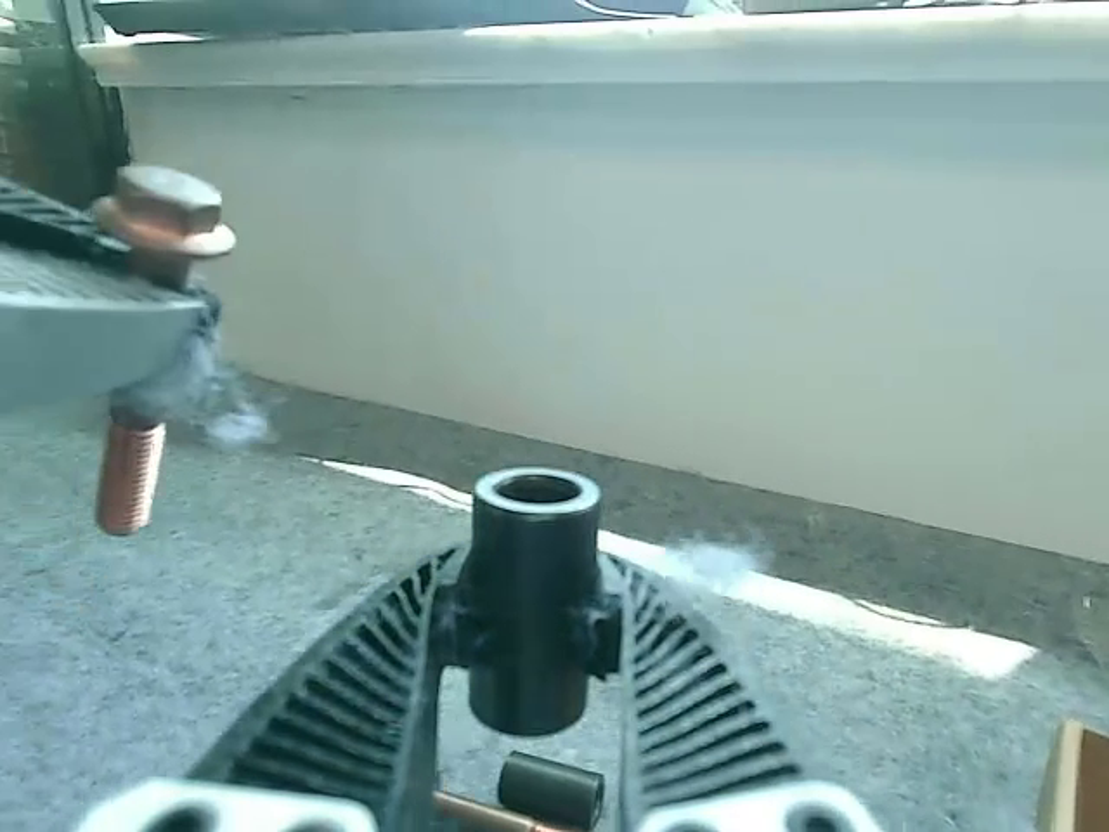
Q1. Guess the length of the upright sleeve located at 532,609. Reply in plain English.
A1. The longest side of the upright sleeve located at 532,609 is approximately 3.7 cm.

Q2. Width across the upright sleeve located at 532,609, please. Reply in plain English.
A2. The estimated width of the upright sleeve located at 532,609 is 2.3 cm.

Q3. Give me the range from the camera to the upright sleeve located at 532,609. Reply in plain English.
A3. The camera sees the upright sleeve located at 532,609 at a depth of 10.2 cm.

